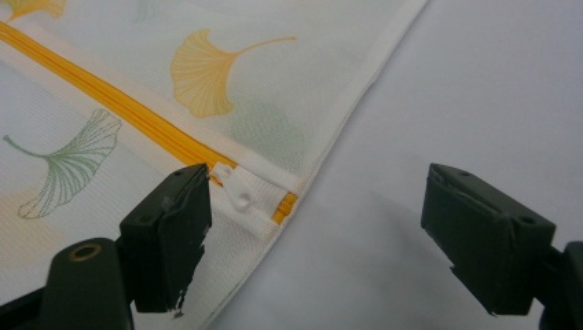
Find the distance between the point at x=200, y=241 and the camera. -> 3.3 inches.
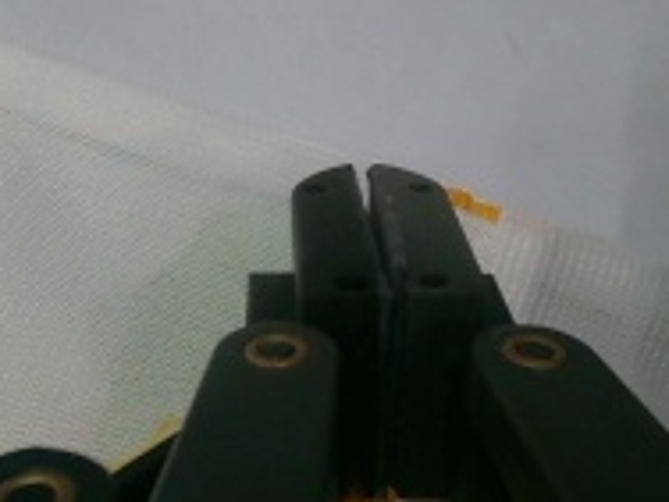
Find the distance between the point at x=567, y=183 and the camera. -> 4.9 inches.
